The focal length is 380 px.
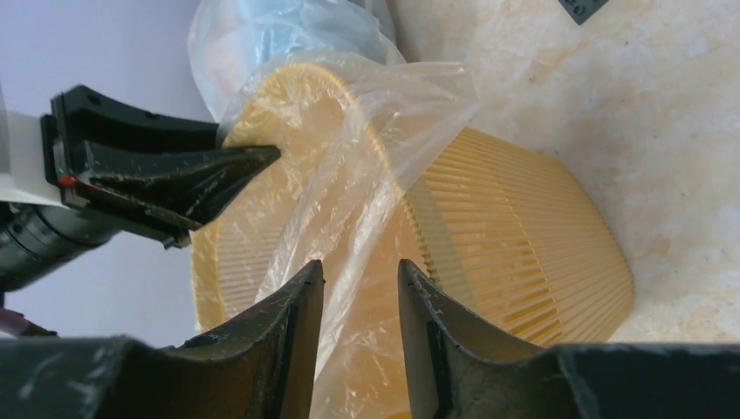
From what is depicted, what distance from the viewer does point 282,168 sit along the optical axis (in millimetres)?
296

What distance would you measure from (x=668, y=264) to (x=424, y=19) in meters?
0.407

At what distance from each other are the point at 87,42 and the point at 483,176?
72.3 centimetres

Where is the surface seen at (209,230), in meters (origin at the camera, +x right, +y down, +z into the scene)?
(-0.138, 0.015, 0.323)

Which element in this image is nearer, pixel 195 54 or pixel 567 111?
pixel 567 111

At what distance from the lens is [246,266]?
0.343 m

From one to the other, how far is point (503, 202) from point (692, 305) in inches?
8.85

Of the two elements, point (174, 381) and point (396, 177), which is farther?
point (396, 177)

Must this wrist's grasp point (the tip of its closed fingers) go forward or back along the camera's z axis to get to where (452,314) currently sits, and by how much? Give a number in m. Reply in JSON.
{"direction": "back", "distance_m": 0.059}

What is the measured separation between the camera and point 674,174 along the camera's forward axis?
0.316 m

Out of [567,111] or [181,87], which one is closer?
[567,111]

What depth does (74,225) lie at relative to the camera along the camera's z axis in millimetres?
237

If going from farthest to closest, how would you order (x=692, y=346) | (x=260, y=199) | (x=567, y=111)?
(x=567, y=111) > (x=260, y=199) > (x=692, y=346)

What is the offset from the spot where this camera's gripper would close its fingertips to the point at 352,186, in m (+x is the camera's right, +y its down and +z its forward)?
(-0.003, -0.031, 0.001)

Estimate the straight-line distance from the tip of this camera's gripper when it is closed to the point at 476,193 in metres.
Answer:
0.085

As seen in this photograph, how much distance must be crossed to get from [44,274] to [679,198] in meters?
0.495

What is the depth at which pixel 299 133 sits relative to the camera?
252mm

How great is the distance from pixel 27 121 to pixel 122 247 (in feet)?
1.837

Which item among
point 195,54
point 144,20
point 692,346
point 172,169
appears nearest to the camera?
point 692,346

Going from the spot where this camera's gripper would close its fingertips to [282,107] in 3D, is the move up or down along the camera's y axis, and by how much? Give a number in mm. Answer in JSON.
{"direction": "up", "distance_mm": 83}

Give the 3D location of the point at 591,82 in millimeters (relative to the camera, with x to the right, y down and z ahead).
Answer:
(215, -126, 363)

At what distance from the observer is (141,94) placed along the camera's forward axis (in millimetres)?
684

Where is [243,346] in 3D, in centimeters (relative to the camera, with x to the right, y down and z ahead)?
(-2.3, 2.4, 6.8)

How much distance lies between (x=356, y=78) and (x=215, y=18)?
49.1 centimetres

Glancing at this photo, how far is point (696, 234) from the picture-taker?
30.6cm

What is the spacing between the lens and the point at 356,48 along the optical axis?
16.39 inches

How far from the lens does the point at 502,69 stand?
16.95 inches
